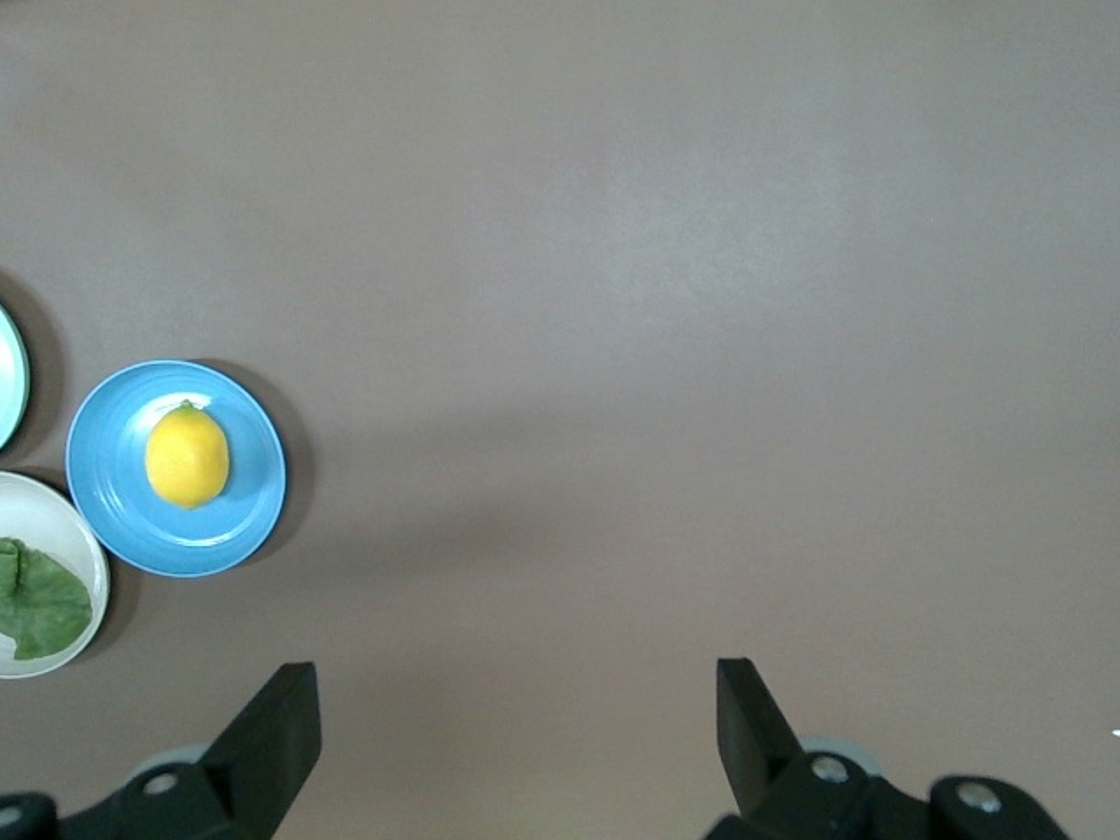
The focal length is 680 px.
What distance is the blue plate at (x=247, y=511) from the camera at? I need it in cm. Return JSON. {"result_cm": 61.8}
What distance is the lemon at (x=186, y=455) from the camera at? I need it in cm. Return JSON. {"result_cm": 55.8}
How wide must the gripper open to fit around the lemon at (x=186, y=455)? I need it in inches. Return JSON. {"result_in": 3.1}
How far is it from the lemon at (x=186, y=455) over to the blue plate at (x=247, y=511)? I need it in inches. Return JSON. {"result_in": 3.3}
